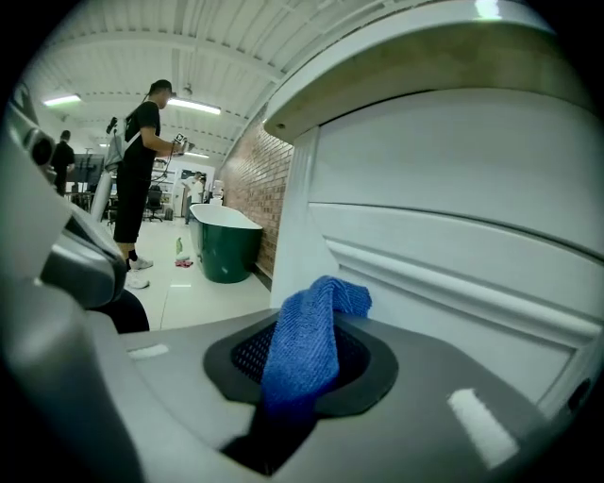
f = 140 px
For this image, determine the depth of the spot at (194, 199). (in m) 3.55 m
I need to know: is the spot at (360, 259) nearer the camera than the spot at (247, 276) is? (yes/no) Yes
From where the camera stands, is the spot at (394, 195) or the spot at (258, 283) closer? The spot at (394, 195)
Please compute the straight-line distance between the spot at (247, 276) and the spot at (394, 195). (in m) 1.46 m
